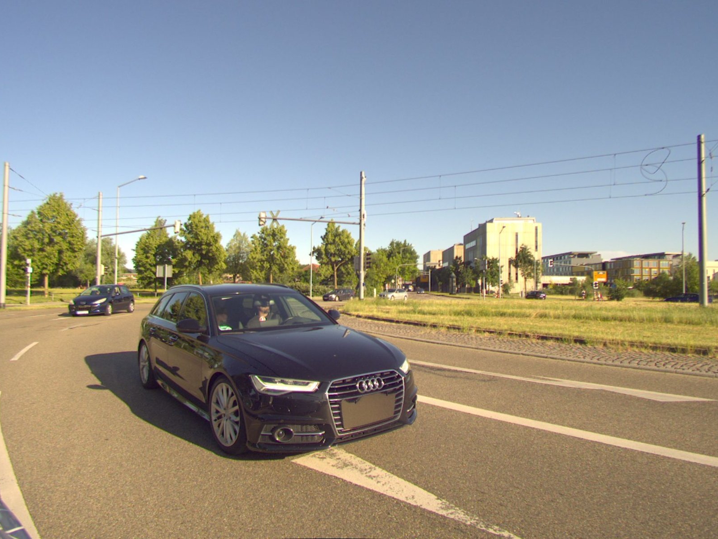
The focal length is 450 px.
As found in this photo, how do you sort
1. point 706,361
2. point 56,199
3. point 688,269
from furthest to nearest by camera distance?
point 688,269
point 56,199
point 706,361

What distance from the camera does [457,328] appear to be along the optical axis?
42.0 feet

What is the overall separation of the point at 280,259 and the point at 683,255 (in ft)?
190

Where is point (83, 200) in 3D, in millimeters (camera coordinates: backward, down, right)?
(-27983, -4356, -17846)

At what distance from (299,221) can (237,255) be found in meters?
34.2

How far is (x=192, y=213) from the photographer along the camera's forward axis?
46524 mm

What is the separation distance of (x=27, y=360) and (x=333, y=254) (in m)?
53.0

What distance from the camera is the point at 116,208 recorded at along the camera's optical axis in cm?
3608

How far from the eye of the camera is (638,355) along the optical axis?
337 inches

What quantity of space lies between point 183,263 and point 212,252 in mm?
3175

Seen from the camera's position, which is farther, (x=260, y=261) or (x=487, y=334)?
(x=260, y=261)

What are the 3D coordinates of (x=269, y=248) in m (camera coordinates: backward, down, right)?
(-54.70, -2.49, -11.04)

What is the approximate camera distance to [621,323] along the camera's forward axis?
15.0 m

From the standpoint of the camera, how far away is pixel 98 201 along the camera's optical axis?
111 feet

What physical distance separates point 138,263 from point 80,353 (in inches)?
1781

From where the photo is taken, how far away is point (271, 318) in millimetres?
6574

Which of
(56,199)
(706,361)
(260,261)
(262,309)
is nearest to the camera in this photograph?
(262,309)

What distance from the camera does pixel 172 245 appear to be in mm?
51716

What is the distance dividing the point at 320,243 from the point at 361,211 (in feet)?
109

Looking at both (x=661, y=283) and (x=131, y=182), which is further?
(x=661, y=283)

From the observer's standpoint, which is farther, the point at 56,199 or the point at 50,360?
the point at 56,199

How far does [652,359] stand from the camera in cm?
823

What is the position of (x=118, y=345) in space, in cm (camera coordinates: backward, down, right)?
(-1032, 176, -573)
